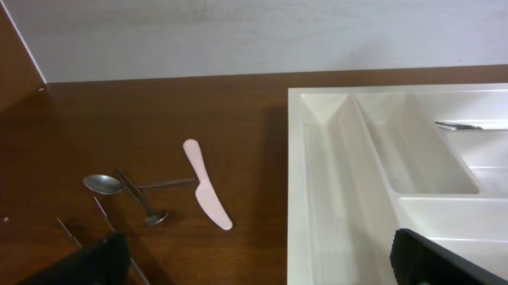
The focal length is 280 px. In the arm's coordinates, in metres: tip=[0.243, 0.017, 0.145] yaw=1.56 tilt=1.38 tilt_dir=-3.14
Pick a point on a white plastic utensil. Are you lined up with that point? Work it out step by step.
White plastic utensil: pixel (206, 198)
Going straight down, the gripper lands: below the image
Error right in the image ≈ -0.073 m
Error up in the image ≈ 0.166 m
Image right, in the arm's axes = (cos(yaw), sin(yaw)) = (cos(1.56), sin(1.56)) = (0.011, 1.000)
Image up, in the arm's axes = (-sin(yaw), cos(yaw)) = (-1.000, 0.011)
Move = error right × image right + error up × image up = -0.073 × (0.011, 1.000) + 0.166 × (-1.000, 0.011) = (-0.167, -0.071) m
Target = tip + move = (0.243, 0.017) + (-0.167, -0.071) = (0.076, -0.054) m
Distance to move = √((-0.167)² + (-0.071)²) = 0.181 m
Lined up (within 0.02 m)? 0.181 ≥ 0.02, so no
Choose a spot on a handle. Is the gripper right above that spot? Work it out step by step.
Handle: pixel (191, 147)
Going straight down, the gripper lands: below the image
Error right in the image ≈ -0.112 m
Error up in the image ≈ 0.266 m
Image right, in the arm's axes = (cos(yaw), sin(yaw)) = (cos(1.56), sin(1.56)) = (0.011, 1.000)
Image up, in the arm's axes = (-sin(yaw), cos(yaw)) = (-1.000, 0.011)
Move = error right × image right + error up × image up = -0.112 × (0.011, 1.000) + 0.266 × (-1.000, 0.011) = (-0.267, -0.109) m
Target = tip + move = (0.243, 0.017) + (-0.267, -0.109) = (-0.024, -0.092) m
Distance to move = √((-0.267)² + (-0.109)²) = 0.288 m
Lined up (within 0.02 m)? 0.288 ≥ 0.02, so no
